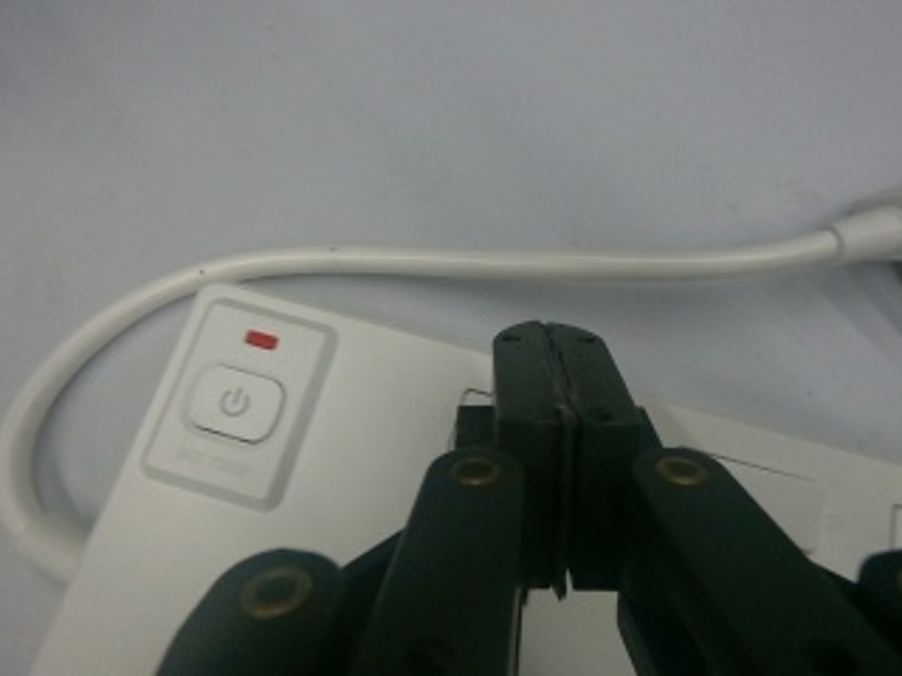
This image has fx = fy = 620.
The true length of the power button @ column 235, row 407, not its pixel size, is 0.7 in.
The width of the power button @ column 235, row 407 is 0.5 in.
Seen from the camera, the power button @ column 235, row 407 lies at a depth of 4.8 in.
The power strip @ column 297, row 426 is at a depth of 4.8 in.
